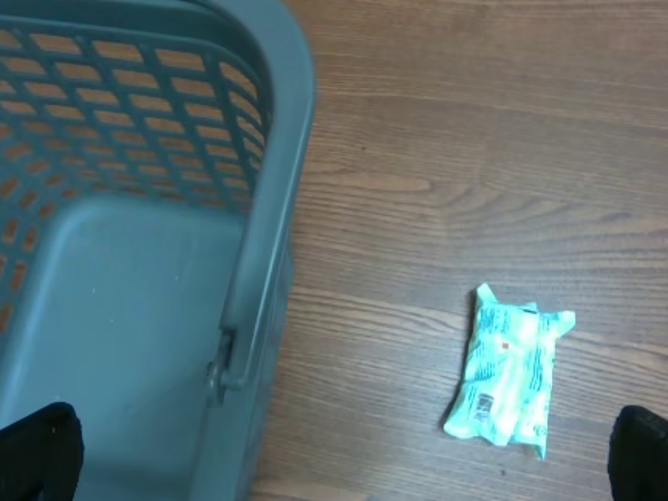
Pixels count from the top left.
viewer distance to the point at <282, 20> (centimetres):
20.9
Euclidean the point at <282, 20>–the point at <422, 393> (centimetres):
32.6
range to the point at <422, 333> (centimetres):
44.3
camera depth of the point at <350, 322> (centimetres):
45.0
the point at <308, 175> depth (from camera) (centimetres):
49.2
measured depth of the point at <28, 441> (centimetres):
7.9
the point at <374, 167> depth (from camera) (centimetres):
48.9
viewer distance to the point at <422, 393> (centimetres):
43.0
